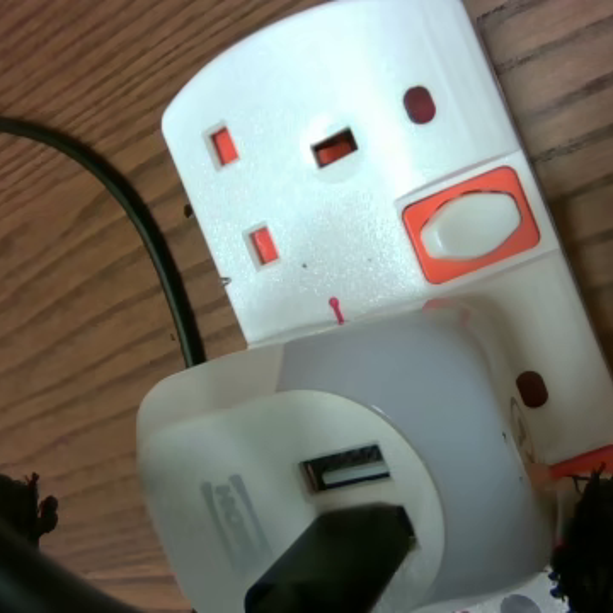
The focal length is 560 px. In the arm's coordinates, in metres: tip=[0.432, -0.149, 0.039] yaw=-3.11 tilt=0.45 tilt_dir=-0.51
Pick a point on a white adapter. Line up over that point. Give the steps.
White adapter: at (331, 428)
Going straight down, the gripper lands at: (307, 507)
Gap right in the picture ~ 0.008 m
Gap up in the picture ~ 0.020 m
Picture right, in the arm's axes = (cos(yaw), sin(yaw)) = (cos(-3.11), sin(-3.11)) = (-1.000, -0.032)
Picture up, in the arm's axes = (-sin(yaw), cos(yaw)) = (0.032, -1.000)
Move = gap right * picture right + gap up * picture up = 0.008 * (-1.000, -0.032) + 0.020 * (0.032, -1.000) = (-0.007, -0.020) m
New position = tip + move = (0.432, -0.149) + (-0.007, -0.020) = (0.425, -0.169) m
Length of the move = sqrt((-0.007)**2 + (-0.020)**2) = 0.021 m
Already lined up (within 0.02 m)? 0.021 >= 0.02, so no
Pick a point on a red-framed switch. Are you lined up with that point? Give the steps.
Red-framed switch: at (467, 230)
Going straight down, the gripper lands at: (307, 507)
Gap right in the picture ~ 0.020 m
Gap up in the picture ~ 0.045 m
Picture right, in the arm's axes = (cos(yaw), sin(yaw)) = (cos(-3.11), sin(-3.11)) = (-1.000, -0.032)
Picture up, in the arm's axes = (-sin(yaw), cos(yaw)) = (0.032, -1.000)
Move = gap right * picture right + gap up * picture up = 0.020 * (-1.000, -0.032) + 0.045 * (0.032, -1.000) = (-0.019, -0.046) m
New position = tip + move = (0.432, -0.149) + (-0.019, -0.046) = (0.413, -0.195) m
Length of the move = sqrt((-0.019)**2 + (-0.046)**2) = 0.050 m
Lined up (within 0.02 m)? 0.050 >= 0.02, so no
